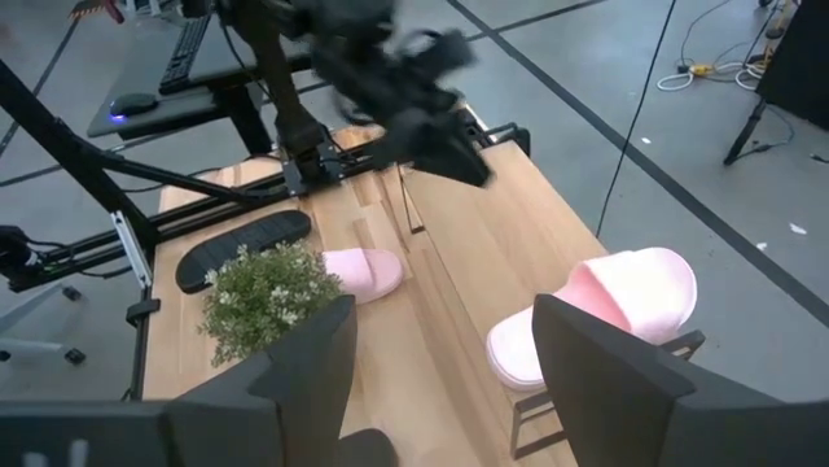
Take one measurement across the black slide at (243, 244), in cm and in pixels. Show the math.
Physical span ≈ 25.0 cm
Opposite edges: (177, 279), (303, 214)
Span in pixels = √((303 − 177)² + (279 − 214)²) = 142 px
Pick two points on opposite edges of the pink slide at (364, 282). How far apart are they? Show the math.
Physical span ≈ 9.0 cm
Opposite edges: (362, 249), (366, 301)
Span in pixels = √((366 − 362)² + (301 − 249)²) = 52 px
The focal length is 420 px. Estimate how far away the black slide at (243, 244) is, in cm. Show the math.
Depth = focal length × physical span / span in pixels = 420 × 25.0 / 142 = 73.9 cm
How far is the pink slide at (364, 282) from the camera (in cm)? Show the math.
Depth = focal length × physical span / span in pixels = 420 × 9.0 / 52 = 72.7 cm
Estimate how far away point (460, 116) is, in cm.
42.8
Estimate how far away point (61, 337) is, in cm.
184.2
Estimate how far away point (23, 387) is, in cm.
170.6
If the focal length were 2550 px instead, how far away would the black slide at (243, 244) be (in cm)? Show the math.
Depth = focal length × physical span / span in pixels = 2550 × 25.0 / 142 = 448.9 cm
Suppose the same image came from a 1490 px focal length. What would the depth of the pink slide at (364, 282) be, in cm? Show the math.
Depth = focal length × physical span / span in pixels = 1490 × 9.0 / 52 = 257.9 cm
